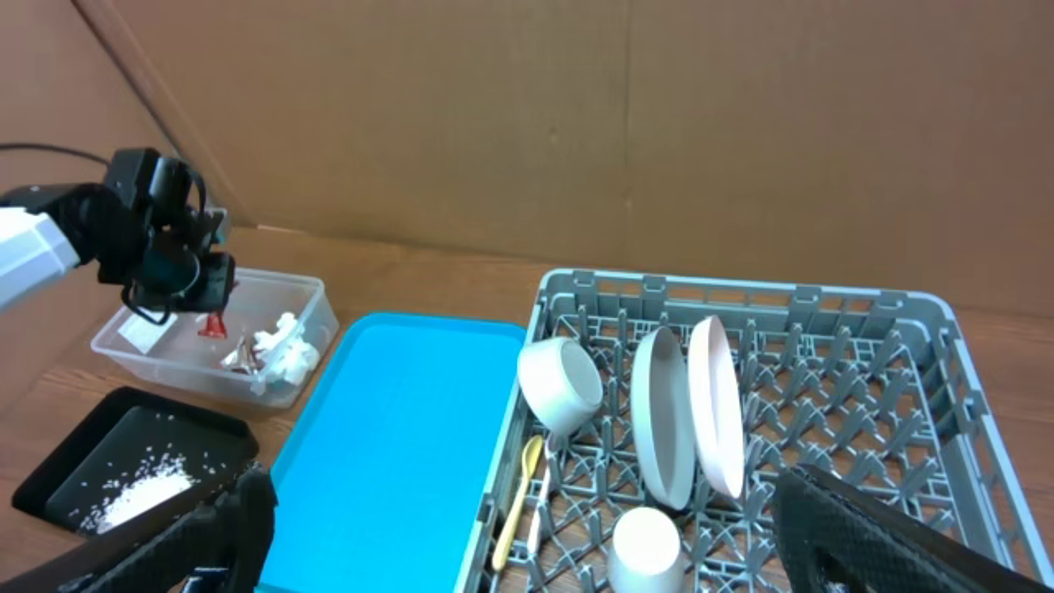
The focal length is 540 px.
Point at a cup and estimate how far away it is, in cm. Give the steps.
Position in the image: (557, 373)
Edges: (533, 343), (585, 421)
Apparent span = sqrt((585 - 533)**2 + (421 - 343)**2) = 94 px
True span ~ 10.5 cm
Depth = focal length * true span / apparent span = 540 * 10.5 / 94 = 60.3 cm
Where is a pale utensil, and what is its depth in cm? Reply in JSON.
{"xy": [532, 450], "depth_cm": 63.3}
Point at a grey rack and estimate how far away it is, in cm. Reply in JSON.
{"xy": [865, 406], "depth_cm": 63.6}
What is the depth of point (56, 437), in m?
0.793
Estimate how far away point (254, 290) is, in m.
0.862
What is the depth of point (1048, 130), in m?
0.539
